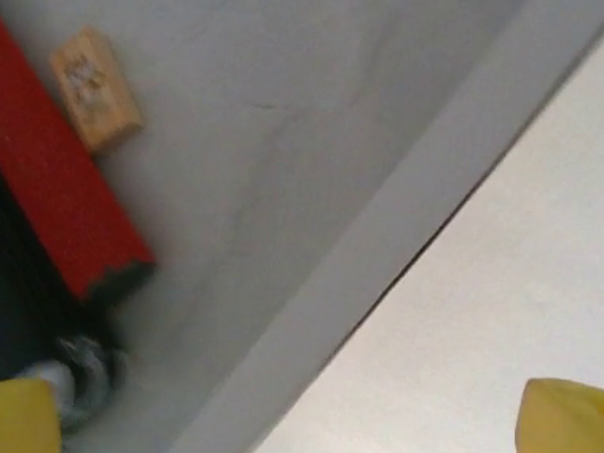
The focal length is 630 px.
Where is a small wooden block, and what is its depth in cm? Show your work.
Location: (105, 115)
Edges: (66, 102), (121, 77)
Size in the image = sqrt((121 - 66)^2 + (102 - 77)^2) = 60 px
True size: about 3.1 cm
Depth = focal length * true size / size in the image = 630 * 3.1 / 60 = 32.5 cm
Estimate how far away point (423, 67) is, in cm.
26.0
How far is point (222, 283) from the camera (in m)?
0.283
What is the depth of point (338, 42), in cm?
27.6
